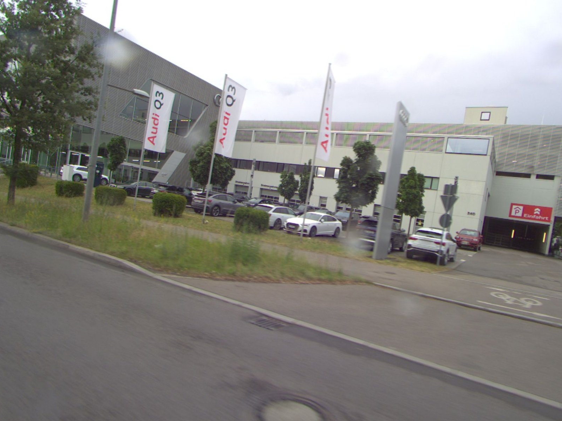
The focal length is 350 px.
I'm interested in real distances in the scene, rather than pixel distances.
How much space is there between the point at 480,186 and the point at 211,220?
3255cm

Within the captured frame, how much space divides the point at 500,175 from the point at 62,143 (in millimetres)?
61130

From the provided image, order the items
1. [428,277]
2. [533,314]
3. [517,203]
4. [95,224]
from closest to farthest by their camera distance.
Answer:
[533,314] < [428,277] < [95,224] < [517,203]

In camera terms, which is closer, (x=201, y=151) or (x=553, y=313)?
(x=553, y=313)

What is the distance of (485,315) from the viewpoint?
647cm

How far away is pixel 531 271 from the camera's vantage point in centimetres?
1877

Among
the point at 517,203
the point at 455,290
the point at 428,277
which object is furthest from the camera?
the point at 517,203

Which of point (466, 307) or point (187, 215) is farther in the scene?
point (187, 215)

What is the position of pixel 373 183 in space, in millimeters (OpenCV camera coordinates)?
(5197, -1452, 19142)

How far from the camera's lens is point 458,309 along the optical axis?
668 centimetres

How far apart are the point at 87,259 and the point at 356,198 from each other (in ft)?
47.7

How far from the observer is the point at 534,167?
47.8 metres

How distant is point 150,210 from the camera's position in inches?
899

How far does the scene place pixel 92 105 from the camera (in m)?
15.8

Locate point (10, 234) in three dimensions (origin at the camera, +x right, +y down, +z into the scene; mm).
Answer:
(-7993, 681, 10591)

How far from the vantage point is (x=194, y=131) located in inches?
2369

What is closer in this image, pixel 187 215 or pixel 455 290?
pixel 455 290

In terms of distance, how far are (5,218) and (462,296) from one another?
47.1ft

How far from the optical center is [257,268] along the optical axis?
26.8 ft

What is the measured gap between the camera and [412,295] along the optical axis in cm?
740

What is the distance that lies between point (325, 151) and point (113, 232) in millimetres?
9427

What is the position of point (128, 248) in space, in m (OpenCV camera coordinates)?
(-3.88, 0.94, 8.97)

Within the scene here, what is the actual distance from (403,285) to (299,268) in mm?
2536
